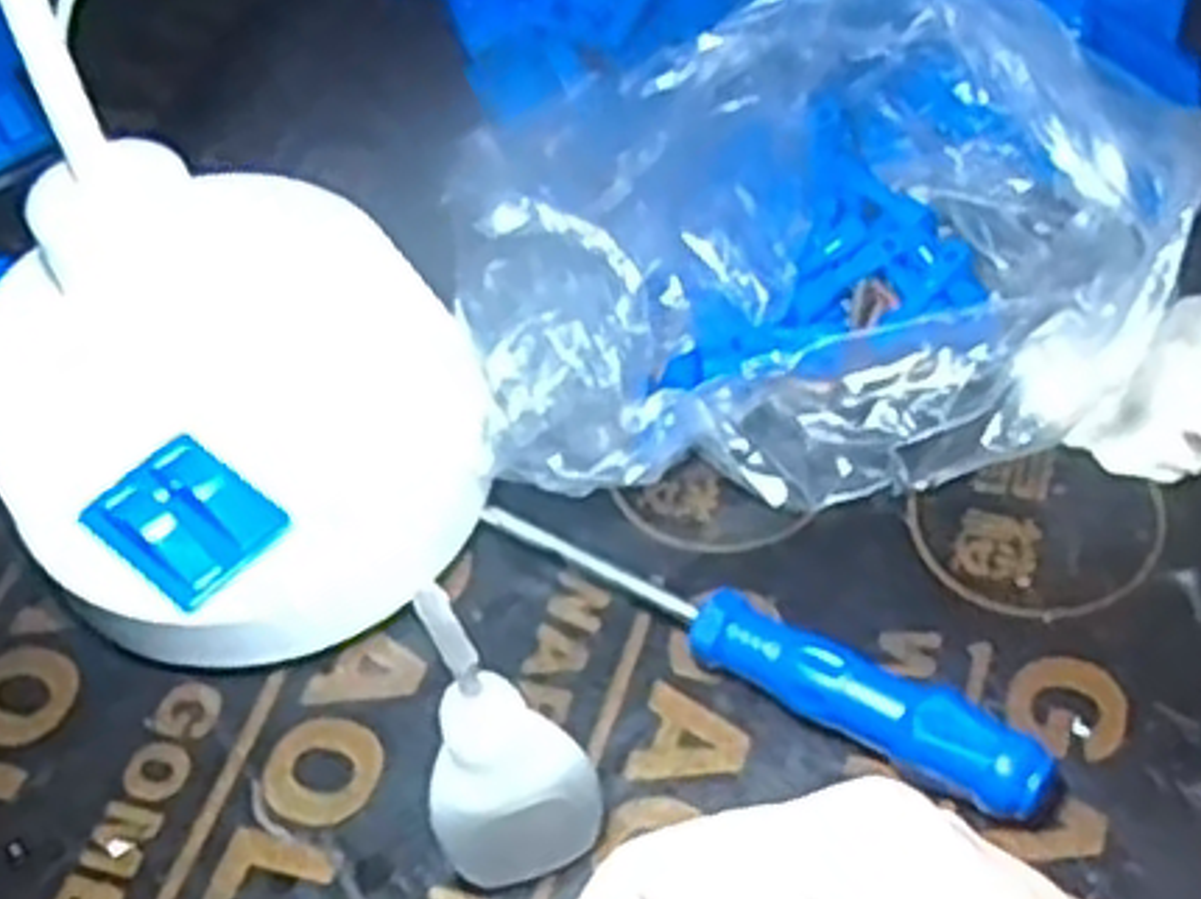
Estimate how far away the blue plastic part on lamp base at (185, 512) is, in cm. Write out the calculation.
Edge pixels: (128, 470), (244, 570)
Physical span ≈ 3.7 cm
Span in pixels = √((244 − 128)² + (570 − 470)²) = 153 px
Focal length ≈ 1580 px
Depth = focal length × physical span ÷ span in pixels = 1580 × 3.7 ÷ 153 = 38.2 cm
